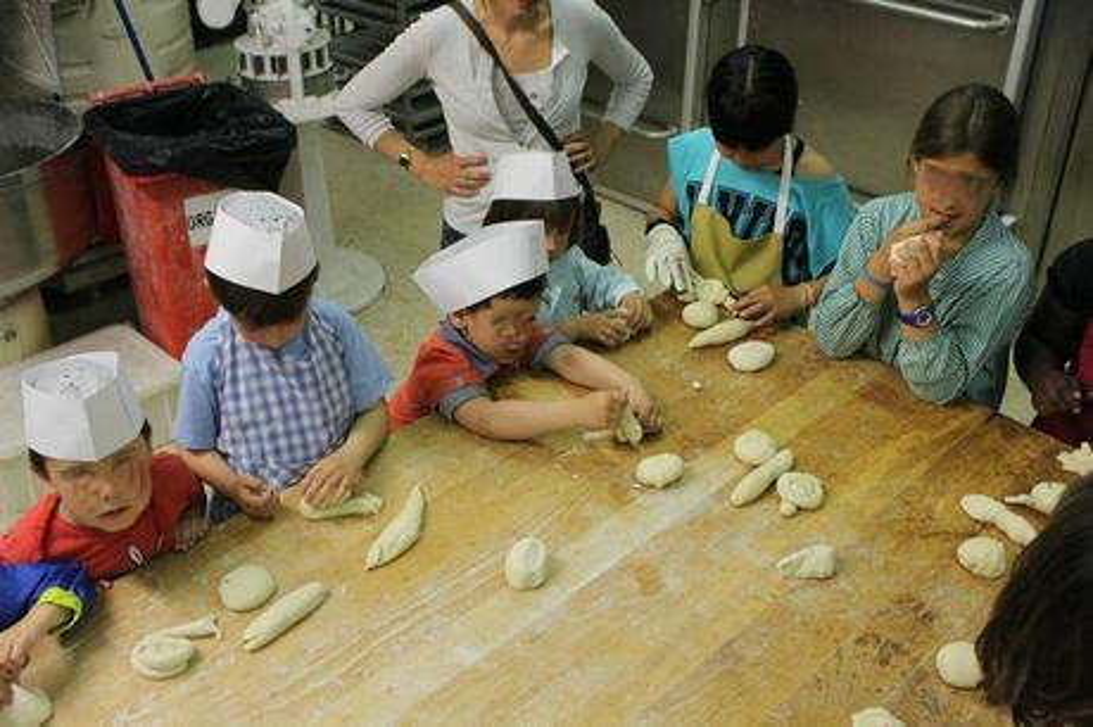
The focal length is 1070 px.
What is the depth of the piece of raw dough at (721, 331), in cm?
173.3
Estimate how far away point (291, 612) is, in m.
1.196
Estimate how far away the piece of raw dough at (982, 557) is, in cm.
129.7
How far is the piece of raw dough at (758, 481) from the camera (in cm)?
140.9
